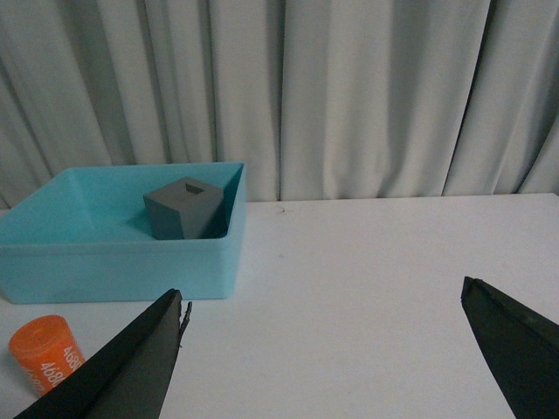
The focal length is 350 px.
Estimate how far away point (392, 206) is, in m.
0.669
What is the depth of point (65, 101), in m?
0.575
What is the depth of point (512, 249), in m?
0.543
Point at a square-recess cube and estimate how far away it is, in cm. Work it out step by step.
Position in the image: (185, 209)
Endpoints: (147, 210), (224, 206)
Apparent size = sqrt((224 - 147)^2 + (210 - 206)^2) = 77 px
Real size ≈ 12.0 cm
Depth = focal length * real size / apparent size = 350 * 12.0 / 77 = 54.5 cm
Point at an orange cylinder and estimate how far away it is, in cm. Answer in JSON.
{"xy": [44, 346], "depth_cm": 30.8}
